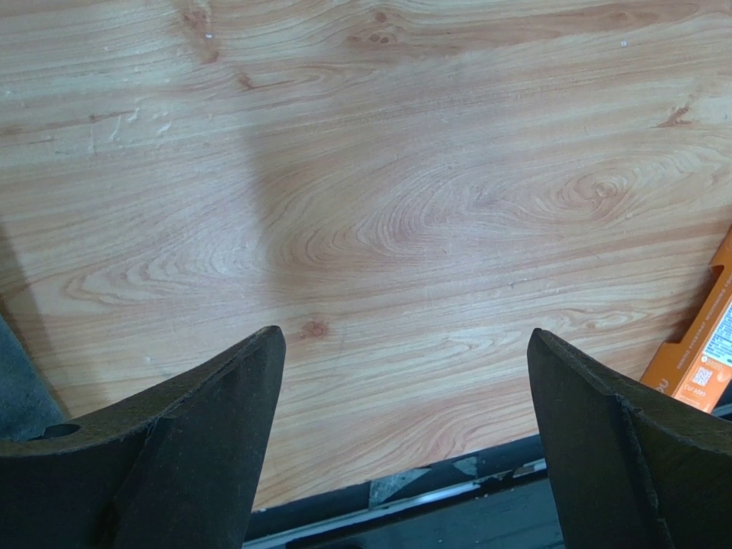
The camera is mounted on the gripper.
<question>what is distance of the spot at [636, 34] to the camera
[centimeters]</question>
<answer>27.9</answer>
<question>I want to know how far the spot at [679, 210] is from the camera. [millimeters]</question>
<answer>312</answer>
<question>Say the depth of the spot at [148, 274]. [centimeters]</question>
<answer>27.9</answer>
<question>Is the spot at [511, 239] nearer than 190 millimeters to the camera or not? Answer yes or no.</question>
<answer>no</answer>
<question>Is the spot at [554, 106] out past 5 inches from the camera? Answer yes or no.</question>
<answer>yes</answer>
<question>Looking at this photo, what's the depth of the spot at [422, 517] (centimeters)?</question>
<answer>34.7</answer>
